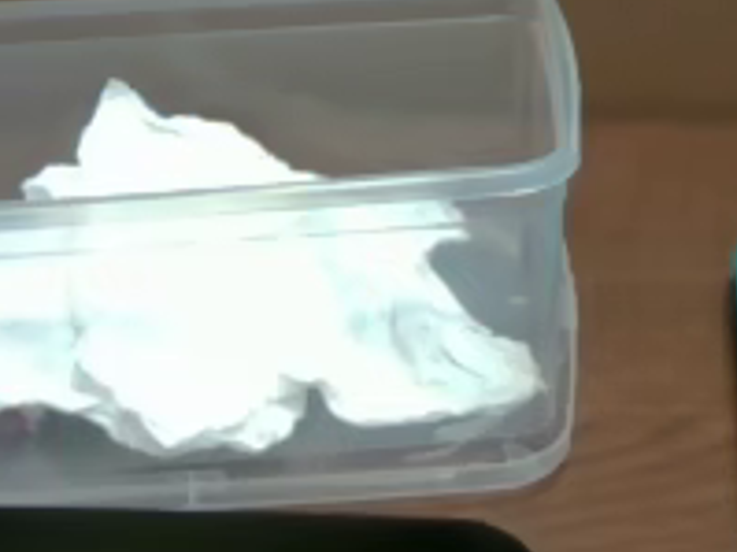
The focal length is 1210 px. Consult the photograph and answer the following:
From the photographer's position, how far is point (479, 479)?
1.213 feet

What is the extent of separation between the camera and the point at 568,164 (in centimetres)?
32.0

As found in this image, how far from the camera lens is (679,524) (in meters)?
0.345

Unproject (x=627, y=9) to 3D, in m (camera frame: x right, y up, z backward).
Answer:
(0.128, 0.132, -0.585)

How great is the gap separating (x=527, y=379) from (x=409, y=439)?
42 millimetres

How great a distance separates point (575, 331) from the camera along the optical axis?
0.409m

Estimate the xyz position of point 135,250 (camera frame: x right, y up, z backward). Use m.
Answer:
(-0.062, 0.007, -0.353)

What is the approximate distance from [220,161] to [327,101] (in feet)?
0.209

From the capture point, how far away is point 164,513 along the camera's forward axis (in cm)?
31.7

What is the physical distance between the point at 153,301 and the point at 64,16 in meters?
0.174

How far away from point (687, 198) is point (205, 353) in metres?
0.244

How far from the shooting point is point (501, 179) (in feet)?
1.045

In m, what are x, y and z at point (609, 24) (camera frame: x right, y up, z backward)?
(0.120, 0.126, -0.591)

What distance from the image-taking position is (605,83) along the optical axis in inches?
23.92

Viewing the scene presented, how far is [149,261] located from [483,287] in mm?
94

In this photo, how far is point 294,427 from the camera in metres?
0.392

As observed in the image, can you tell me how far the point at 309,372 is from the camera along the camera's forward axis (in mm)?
391
